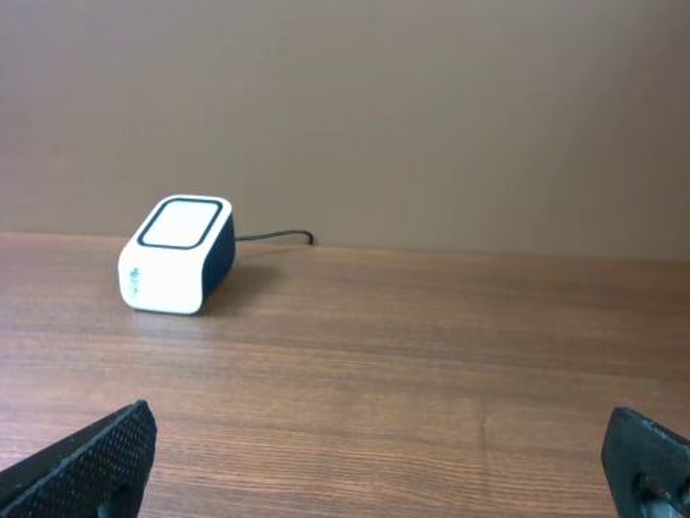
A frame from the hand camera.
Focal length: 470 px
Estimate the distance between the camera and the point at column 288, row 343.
17.3 inches
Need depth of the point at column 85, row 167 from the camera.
25.2 inches
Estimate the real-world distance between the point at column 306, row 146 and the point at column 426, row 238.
7.8 inches
